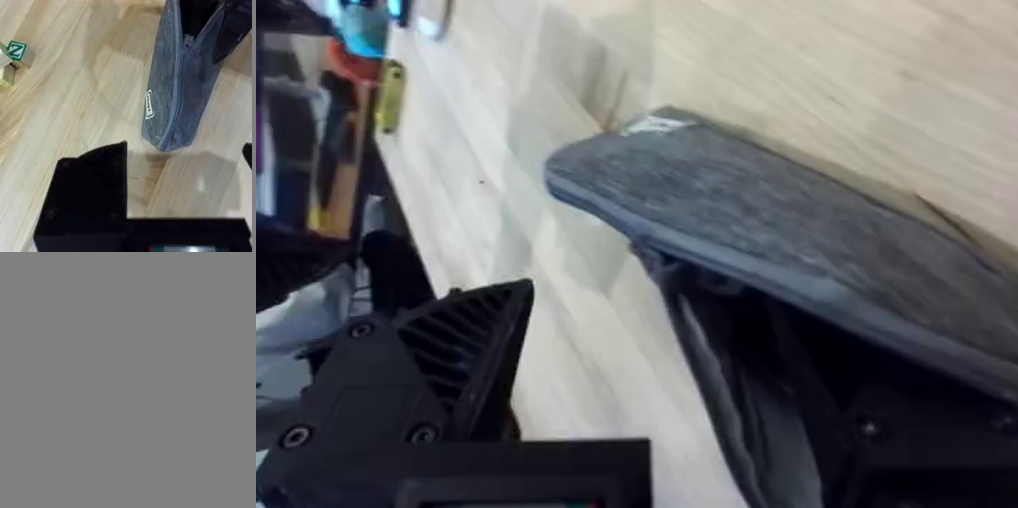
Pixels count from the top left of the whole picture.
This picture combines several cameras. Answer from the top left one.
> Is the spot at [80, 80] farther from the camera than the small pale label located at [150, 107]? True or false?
True.
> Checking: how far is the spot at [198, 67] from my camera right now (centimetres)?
The spot at [198, 67] sits about 31.4 cm away.
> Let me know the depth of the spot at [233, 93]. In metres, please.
About 0.380 m.
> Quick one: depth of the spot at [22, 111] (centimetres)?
Maybe 40.7 cm.
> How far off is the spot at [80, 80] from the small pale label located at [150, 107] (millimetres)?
It comes to 130 mm.
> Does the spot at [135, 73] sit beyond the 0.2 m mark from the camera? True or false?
True.
